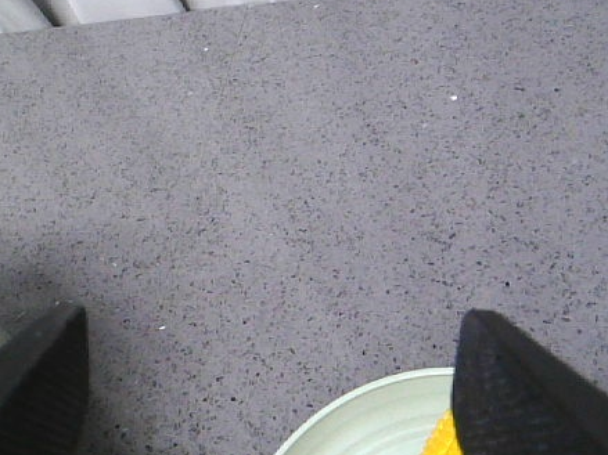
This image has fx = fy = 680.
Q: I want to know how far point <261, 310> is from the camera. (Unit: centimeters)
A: The camera is 38.9 centimeters from point <261, 310>.
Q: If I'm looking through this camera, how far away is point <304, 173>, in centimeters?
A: 43.6 centimeters.
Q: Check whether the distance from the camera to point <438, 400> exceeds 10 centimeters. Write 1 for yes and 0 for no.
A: 1
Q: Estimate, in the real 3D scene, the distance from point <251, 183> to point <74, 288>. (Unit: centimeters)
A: My estimate is 13.0 centimeters.
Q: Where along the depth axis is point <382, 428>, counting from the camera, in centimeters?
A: Around 31.7 centimeters.
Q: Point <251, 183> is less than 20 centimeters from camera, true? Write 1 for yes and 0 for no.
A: 0
